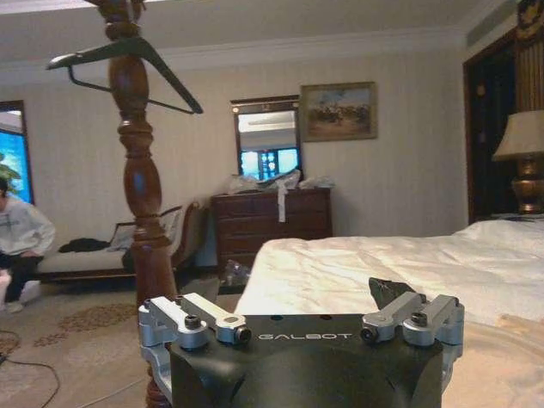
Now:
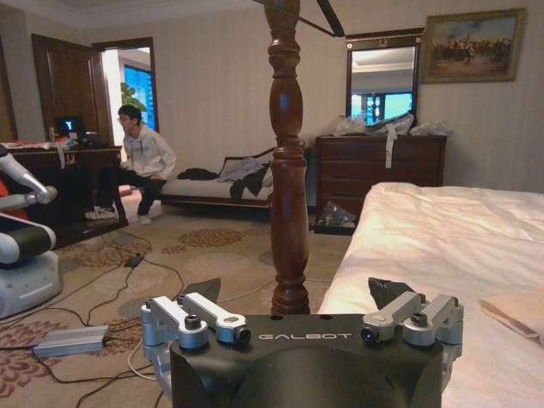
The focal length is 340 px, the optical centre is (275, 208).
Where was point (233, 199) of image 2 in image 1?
[127, 269]
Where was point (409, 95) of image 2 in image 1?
[296, 152]
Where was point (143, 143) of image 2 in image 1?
[10, 216]
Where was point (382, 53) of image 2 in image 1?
[266, 116]
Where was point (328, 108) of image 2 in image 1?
[221, 168]
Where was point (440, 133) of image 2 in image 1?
[324, 186]
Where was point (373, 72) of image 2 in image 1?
[263, 131]
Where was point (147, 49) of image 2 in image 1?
[18, 112]
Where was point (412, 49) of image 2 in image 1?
[292, 112]
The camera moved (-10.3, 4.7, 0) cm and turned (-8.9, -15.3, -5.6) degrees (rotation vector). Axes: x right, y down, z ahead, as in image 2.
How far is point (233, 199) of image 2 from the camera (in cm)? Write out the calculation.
Match in image 1: (127, 269)
Lens distortion: small
With the camera's turn undone = (127, 269) rotated by (8.9, 15.3, 5.6) degrees = (225, 204)
Parallax in x = 225 − 233 = -8 px, too small to triangulate
Depth ≈ 340.4 cm
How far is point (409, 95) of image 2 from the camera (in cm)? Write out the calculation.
Match in image 1: (296, 152)
Lens distortion: small
With the camera's turn undone = (296, 152) rotated by (8.9, 15.3, 5.6) degrees = (403, 98)
Parallax in x = 403 − 409 = -6 px, too small to triangulate
Depth ≈ 341.6 cm
